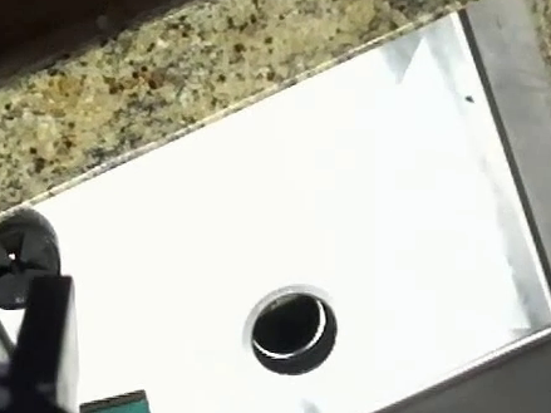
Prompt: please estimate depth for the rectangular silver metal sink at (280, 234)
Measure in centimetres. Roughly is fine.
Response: 92 cm, roughly.

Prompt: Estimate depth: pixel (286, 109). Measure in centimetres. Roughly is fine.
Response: I'd estimate 88 cm.

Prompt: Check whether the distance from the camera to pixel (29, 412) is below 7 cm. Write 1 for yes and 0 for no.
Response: 0

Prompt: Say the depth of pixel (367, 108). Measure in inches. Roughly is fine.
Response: Depth: 35 in.

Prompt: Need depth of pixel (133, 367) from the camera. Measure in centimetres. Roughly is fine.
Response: Somewhere near 91 cm.

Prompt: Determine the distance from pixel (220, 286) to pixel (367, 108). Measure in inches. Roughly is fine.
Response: ~9 in

